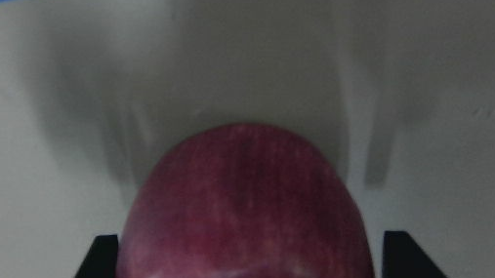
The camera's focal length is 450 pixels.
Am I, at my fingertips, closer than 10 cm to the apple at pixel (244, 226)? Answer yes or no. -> yes
